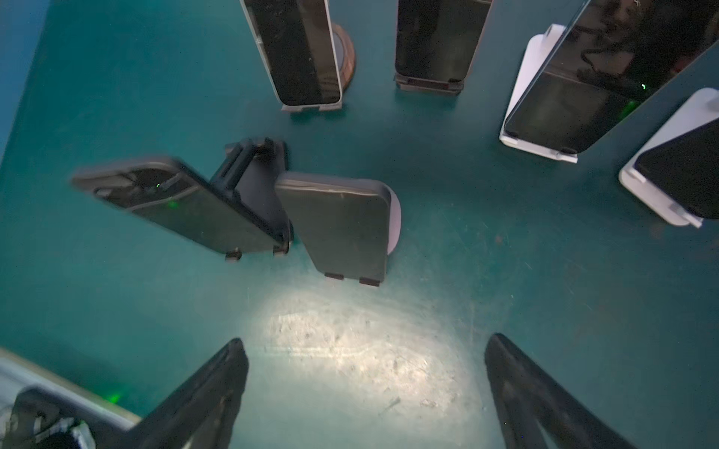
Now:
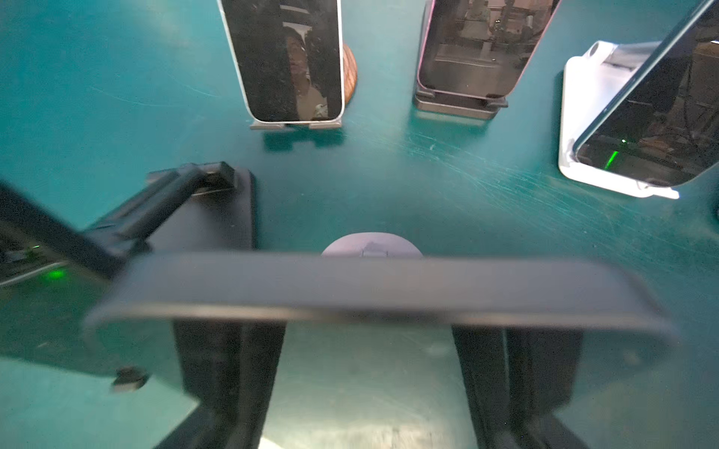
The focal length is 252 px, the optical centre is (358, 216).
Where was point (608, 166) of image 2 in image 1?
[530, 138]
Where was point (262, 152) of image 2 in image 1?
[290, 128]
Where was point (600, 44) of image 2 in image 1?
[553, 26]
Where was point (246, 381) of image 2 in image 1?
on the gripper
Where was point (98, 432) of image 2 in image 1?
[220, 284]
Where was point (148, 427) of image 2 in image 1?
[242, 284]
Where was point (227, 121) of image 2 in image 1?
[265, 104]
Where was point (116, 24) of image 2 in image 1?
[180, 24]
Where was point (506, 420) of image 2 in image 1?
on the gripper
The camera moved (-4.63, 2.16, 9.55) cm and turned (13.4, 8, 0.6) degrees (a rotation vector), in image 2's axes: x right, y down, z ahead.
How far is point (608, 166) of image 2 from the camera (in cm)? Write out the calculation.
Same point in image 1: (530, 138)
Lens distortion: small
Without the rotation = (530, 138) rotated by (-13.4, -8, -0.6) degrees = (476, 201)
Shift in x = 476 − 608 = -132 px
Pixels from centre = 476 − 358 = 118 px
Depth = (focal length × move right − pixels from centre × move ahead) / shift = (252 × (-4.63) − 118 × 9.55) / (-132) = (-1166.76 − 1126.9) / (-132) = -2293.66 / (-132) = 17.4 cm
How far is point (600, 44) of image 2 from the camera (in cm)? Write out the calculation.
Same point in image 1: (553, 26)
Lens distortion: small, but non-square pixels can throw off triangulation
Depth by eye ≈ 19.8 cm
